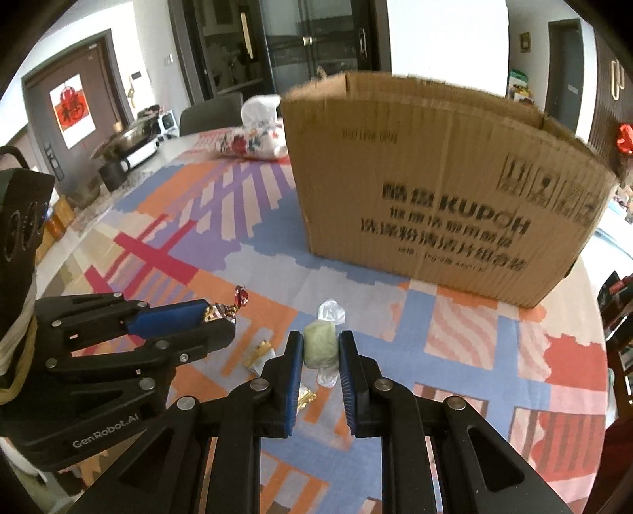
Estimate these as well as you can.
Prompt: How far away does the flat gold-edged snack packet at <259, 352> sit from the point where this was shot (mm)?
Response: Approximately 171 millimetres

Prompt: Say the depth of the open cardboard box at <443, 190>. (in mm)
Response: Approximately 127 millimetres

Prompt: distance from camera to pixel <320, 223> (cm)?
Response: Approximately 19.7 centimetres

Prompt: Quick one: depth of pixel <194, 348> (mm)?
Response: Approximately 104 millimetres

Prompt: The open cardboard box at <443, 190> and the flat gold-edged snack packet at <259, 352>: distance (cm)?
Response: Approximately 16.7 centimetres

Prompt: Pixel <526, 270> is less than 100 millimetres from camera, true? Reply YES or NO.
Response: NO

